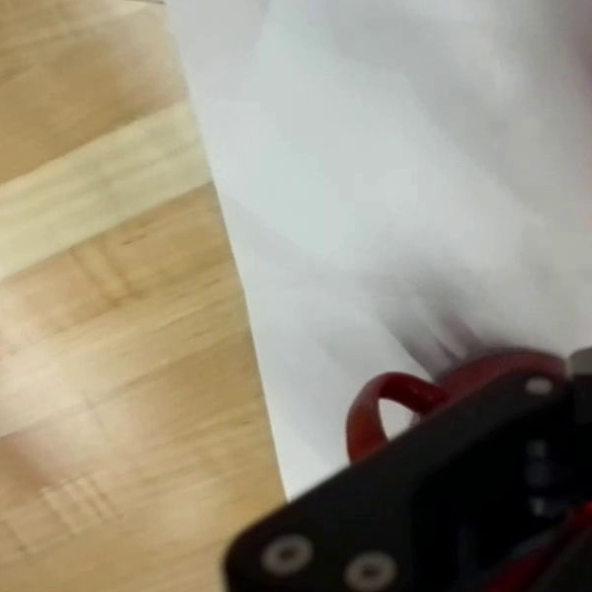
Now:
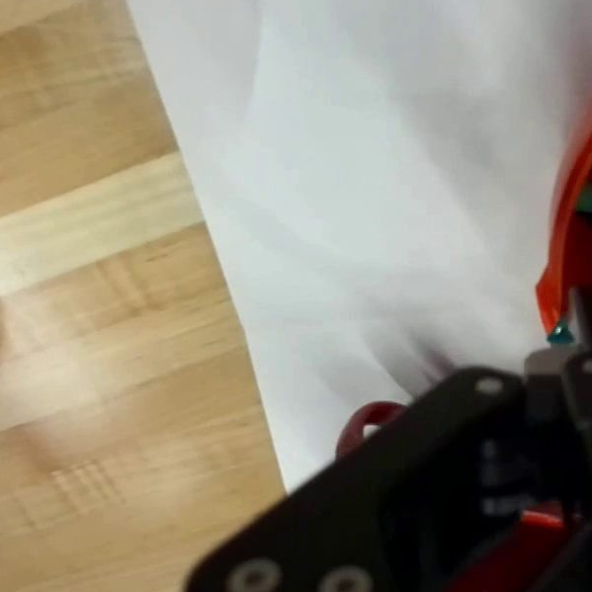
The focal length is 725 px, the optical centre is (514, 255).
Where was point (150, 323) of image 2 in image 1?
[133, 314]
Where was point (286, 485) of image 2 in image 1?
[287, 491]
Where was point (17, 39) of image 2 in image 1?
out of view
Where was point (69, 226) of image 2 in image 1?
[36, 210]
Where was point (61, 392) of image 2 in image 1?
[43, 399]
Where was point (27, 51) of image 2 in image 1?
out of view
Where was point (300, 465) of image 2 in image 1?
[309, 465]
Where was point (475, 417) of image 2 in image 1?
on the gripper
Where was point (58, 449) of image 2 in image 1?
[45, 462]
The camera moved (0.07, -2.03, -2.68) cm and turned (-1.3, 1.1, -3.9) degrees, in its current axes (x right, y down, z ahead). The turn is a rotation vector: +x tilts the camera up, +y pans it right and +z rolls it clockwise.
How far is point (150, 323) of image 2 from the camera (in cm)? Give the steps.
In image 1: (133, 314)
Lens distortion: small
Without the rotation = (133, 314) rotated by (1.3, -1.1, 3.9) degrees = (113, 271)
Shift in y = 271 − 323 = -52 px
Pixels from centre = 271 − 255 = 16 px
Depth = (focal length × move down − pixels from centre × move ahead) ÷ shift = (725 × (-2.03) − 16 × (-2.68)) ÷ (-52) = (-1471.75 − (-42.88)) ÷ (-52) = -1428.87 ÷ (-52) = 27.5 cm
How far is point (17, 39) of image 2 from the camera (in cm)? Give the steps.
In image 1: out of view, so can't triangulate
Estimated depth ≈ 23.0 cm
